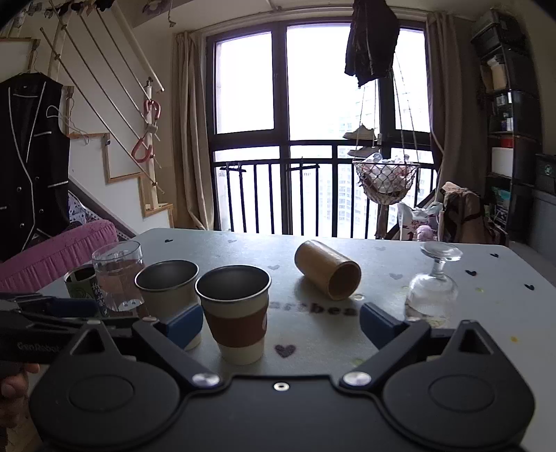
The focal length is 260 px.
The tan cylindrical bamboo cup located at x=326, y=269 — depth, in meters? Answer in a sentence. Measured from the camera, the tan cylindrical bamboo cup located at x=326, y=269 is 0.39 metres away.
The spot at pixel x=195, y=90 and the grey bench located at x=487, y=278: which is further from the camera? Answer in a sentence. In terms of distance to the camera, between the spot at pixel x=195, y=90 and the grey bench located at x=487, y=278 the larger belongs to the spot at pixel x=195, y=90.
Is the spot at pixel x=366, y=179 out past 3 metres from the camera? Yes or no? no
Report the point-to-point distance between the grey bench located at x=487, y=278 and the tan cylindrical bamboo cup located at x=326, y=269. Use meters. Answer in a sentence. The real-world distance between the grey bench located at x=487, y=278 and the tan cylindrical bamboo cup located at x=326, y=269 is approximately 0.36 metres.
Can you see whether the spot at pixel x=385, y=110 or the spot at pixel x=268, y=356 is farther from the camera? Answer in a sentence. Between the spot at pixel x=385, y=110 and the spot at pixel x=268, y=356, the object deeper in the scene is the spot at pixel x=385, y=110.
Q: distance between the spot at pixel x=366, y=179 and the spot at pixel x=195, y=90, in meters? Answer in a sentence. As the crow flies, the spot at pixel x=366, y=179 to the spot at pixel x=195, y=90 is 1.65 metres.
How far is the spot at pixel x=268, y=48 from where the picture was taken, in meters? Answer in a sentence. Along the camera's viewing axis, the spot at pixel x=268, y=48 is 1.77 metres out.
